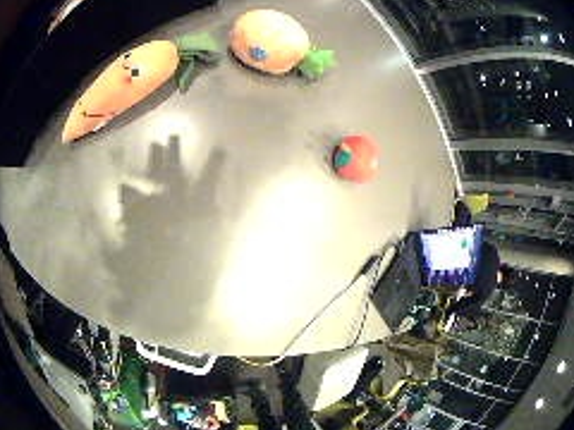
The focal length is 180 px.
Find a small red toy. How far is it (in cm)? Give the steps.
Pixel: (355, 156)
Opposite edges: (355, 137), (355, 180)
Span in pixels = 180 - 137 = 43 px
Actual span ~ 6.8 cm
Distance from the camera = focal length * actual span / span in pixels = 180 * 6.8 / 43 = 28.5 cm
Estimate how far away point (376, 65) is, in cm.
36.4
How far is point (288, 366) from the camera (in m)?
1.150
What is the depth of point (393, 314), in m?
0.529
